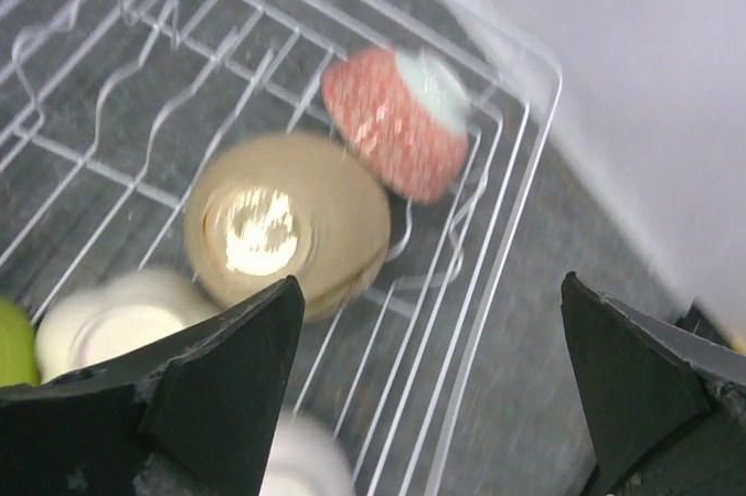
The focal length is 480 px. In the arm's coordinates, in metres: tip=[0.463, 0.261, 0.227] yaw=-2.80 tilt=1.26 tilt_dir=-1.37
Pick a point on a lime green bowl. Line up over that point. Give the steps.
Lime green bowl: pixel (3, 366)
Where the gripper would land: (307, 350)
Error right in the picture ≈ -0.149 m
Error up in the picture ≈ -0.019 m
Picture right, in the arm's axes = (cos(yaw), sin(yaw)) = (cos(-2.80), sin(-2.80)) = (-0.942, -0.335)
Picture up, in the arm's axes = (-sin(yaw), cos(yaw)) = (0.335, -0.942)
Move = error right × picture right + error up × picture up = -0.149 × (-0.942, -0.335) + (-0.019) × (0.335, -0.942) = (0.134, 0.068) m
Goal = tip + move = (0.463, 0.261) + (0.134, 0.068) = (0.597, 0.329) m
Length of the move = √(0.134² + 0.068²) = 0.150 m
Lined up before moving (within 0.02 m)? 0.150 ≥ 0.02, so no
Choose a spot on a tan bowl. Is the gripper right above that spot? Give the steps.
Tan bowl: pixel (287, 214)
Where the gripper would land: (307, 350)
Error right in the picture ≈ -0.035 m
Error up in the picture ≈ 0.053 m
Picture right, in the arm's axes = (cos(yaw), sin(yaw)) = (cos(-2.80), sin(-2.80)) = (-0.942, -0.335)
Picture up, in the arm's axes = (-sin(yaw), cos(yaw)) = (0.335, -0.942)
Move = error right × picture right + error up × picture up = -0.035 × (-0.942, -0.335) + 0.053 × (0.335, -0.942) = (0.051, -0.038) m
Goal = tip + move = (0.463, 0.261) + (0.051, -0.038) = (0.514, 0.223) m
Length of the move = √(0.051² + (-0.038)²) = 0.064 m
Lined up (within 0.02 m)? 0.064 ≥ 0.02, so no
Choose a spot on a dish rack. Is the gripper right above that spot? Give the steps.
Dish rack: pixel (173, 57)
Where the gripper would land: (307, 350)
Error right in the picture ≈ -0.118 m
Error up in the picture ≈ 0.206 m
Picture right, in the arm's axes = (cos(yaw), sin(yaw)) = (cos(-2.80), sin(-2.80)) = (-0.942, -0.335)
Picture up, in the arm's axes = (-sin(yaw), cos(yaw)) = (0.335, -0.942)
Move = error right × picture right + error up × picture up = -0.118 × (-0.942, -0.335) + 0.206 × (0.335, -0.942) = (0.180, -0.155) m
Goal = tip + move = (0.463, 0.261) + (0.180, -0.155) = (0.643, 0.106) m
Length of the move = √(0.180² + (-0.155)²) = 0.238 m
Lined up (within 0.02 m)? 0.238 ≥ 0.02, so no
